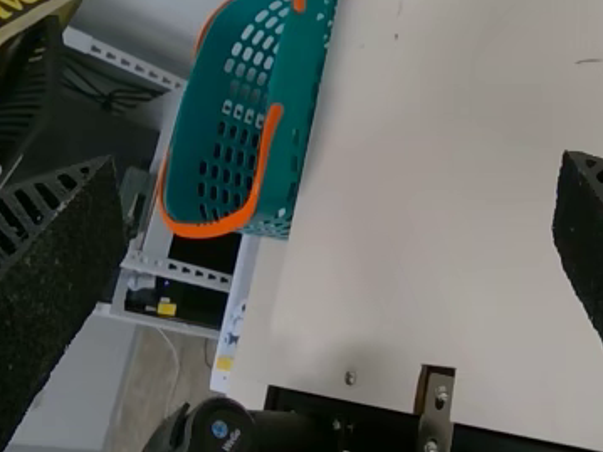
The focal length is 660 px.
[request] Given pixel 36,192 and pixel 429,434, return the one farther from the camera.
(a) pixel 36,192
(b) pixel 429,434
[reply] b
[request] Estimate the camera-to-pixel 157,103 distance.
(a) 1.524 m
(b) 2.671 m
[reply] a
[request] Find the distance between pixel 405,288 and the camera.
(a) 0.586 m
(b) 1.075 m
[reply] a
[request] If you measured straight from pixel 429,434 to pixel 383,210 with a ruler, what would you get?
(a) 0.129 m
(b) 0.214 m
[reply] b
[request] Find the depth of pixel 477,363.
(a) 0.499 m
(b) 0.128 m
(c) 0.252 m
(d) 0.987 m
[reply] a
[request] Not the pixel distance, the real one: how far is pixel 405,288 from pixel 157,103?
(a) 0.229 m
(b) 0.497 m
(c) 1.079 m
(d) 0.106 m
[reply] c
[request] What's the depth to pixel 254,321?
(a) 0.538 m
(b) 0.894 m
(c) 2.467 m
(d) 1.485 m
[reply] b
